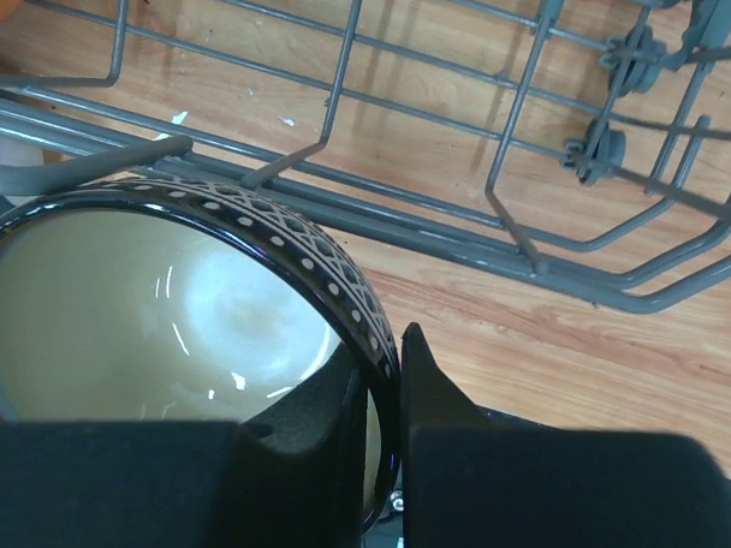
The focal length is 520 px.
distance from the surface at x=170, y=119 to the surface at x=16, y=345 is roughly 18.8 cm
distance from the surface at x=647, y=452 to the surface at x=586, y=72 is roughly 28.5 cm
distance from the surface at x=23, y=365 to the surface at x=28, y=221 is roughly 5.0 cm
In camera coordinates, the surface at x=647, y=452 has a depth of 3.2 cm.
The surface at x=23, y=365 is at a depth of 14.8 cm.
